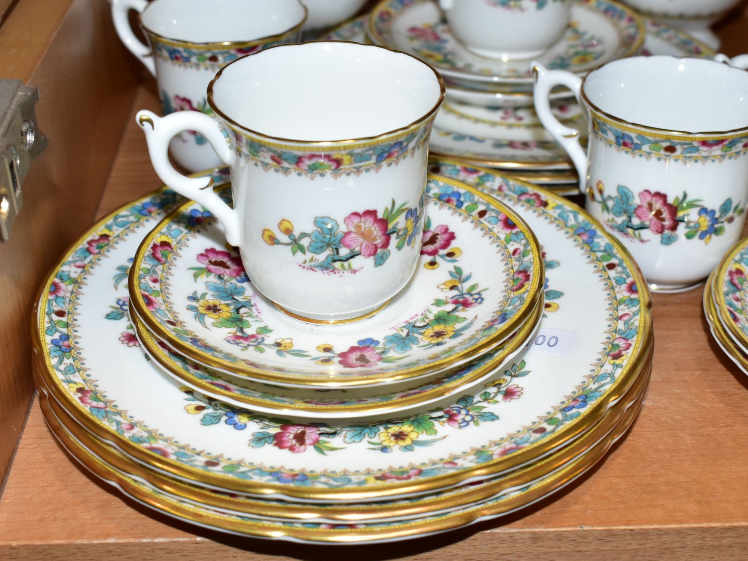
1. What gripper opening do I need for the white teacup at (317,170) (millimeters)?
Approx. 80 mm
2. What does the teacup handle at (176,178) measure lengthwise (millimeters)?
Approx. 51 mm
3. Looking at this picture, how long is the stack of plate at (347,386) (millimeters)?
Approx. 194 mm
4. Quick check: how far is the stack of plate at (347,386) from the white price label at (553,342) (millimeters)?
Approx. 90 mm
